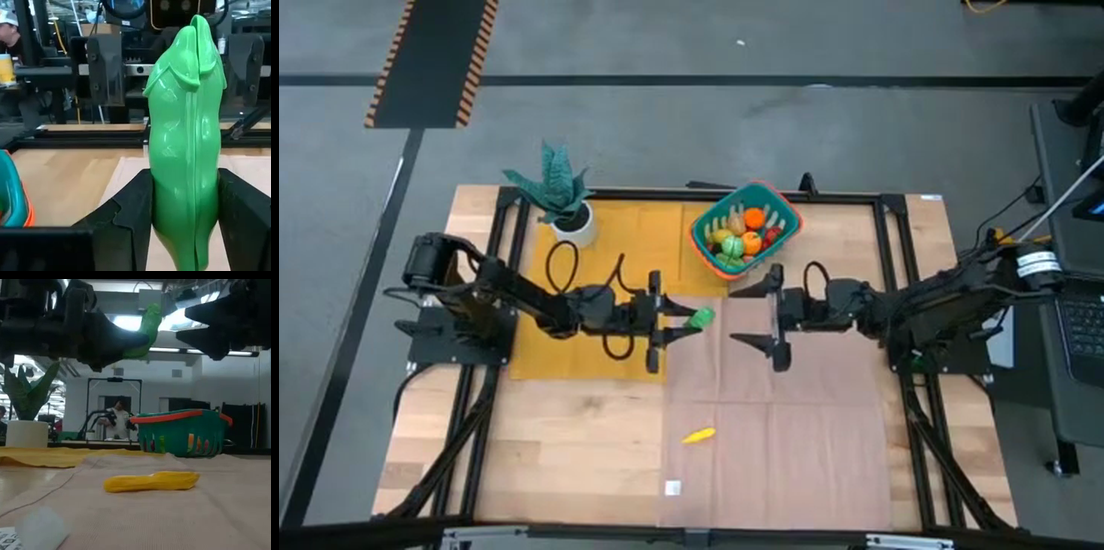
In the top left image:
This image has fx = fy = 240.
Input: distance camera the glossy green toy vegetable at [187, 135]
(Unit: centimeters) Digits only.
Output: 8.8
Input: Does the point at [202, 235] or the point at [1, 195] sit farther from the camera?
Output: point at [1, 195]
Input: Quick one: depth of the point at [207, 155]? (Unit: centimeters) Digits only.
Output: 8.8
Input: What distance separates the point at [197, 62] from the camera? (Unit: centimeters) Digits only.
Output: 8.9
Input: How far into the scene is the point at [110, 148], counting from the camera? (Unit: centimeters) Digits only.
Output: 57.8
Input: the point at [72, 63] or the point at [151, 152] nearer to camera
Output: point at [151, 152]
